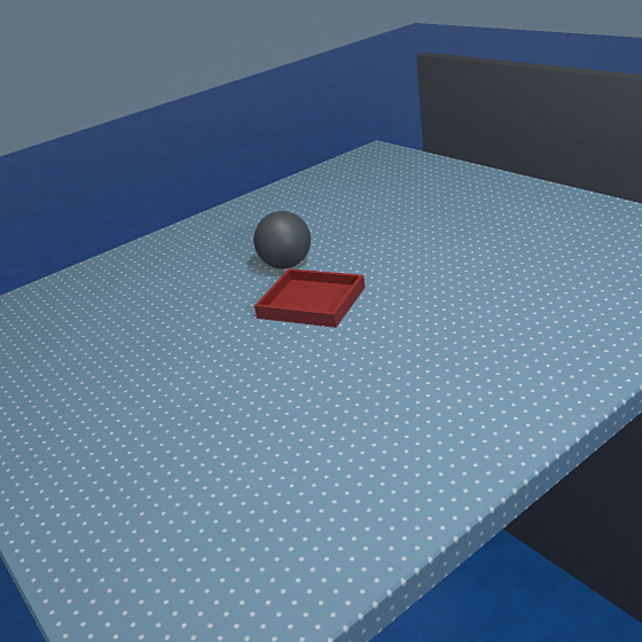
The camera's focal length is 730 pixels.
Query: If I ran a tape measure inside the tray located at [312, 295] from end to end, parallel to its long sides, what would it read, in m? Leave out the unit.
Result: 0.08
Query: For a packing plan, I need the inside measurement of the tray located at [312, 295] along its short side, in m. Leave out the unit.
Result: 0.07
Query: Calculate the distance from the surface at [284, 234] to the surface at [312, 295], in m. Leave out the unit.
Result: 0.08
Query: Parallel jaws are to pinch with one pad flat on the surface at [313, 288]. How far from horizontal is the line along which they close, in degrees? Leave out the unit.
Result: 90
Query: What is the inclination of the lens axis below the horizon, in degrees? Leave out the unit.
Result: 31
